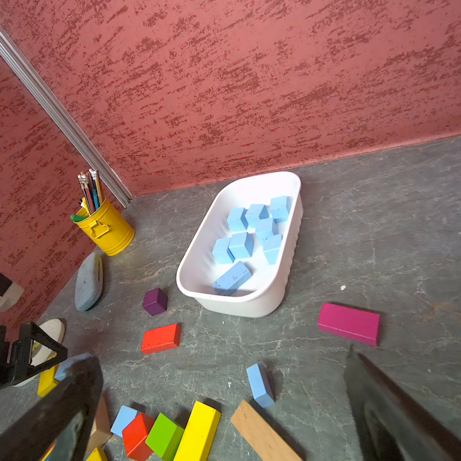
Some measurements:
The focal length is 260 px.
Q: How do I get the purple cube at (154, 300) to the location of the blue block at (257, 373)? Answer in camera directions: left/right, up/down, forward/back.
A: Right by 15.1 centimetres, then down by 3.3 centimetres, then back by 15.6 centimetres
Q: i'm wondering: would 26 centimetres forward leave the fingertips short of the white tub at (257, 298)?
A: No
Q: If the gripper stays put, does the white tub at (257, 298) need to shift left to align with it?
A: Yes
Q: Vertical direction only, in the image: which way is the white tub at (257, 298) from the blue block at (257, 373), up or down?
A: Up
